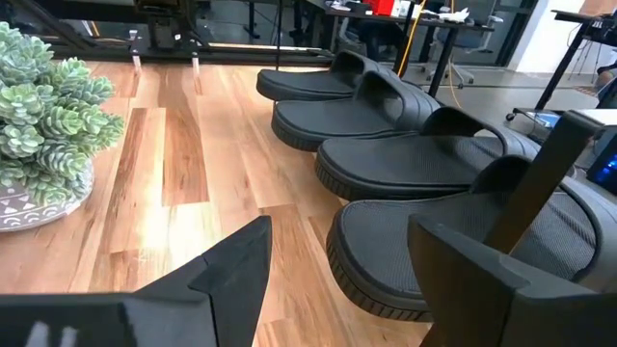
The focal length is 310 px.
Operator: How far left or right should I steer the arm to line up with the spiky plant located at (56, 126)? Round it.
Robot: Left 18cm.
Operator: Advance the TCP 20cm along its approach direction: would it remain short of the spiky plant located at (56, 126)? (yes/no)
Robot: No.
